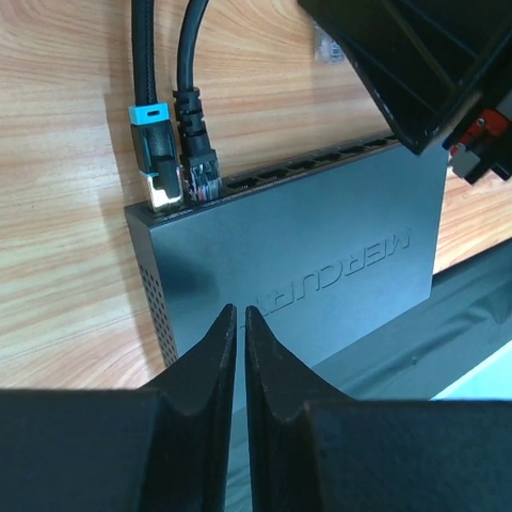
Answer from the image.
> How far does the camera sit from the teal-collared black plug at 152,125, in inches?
Roughly 5.1 inches.
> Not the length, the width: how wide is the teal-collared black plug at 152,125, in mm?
Maybe 13 millimetres.
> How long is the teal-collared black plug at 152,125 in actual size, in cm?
3.3 centimetres or so.
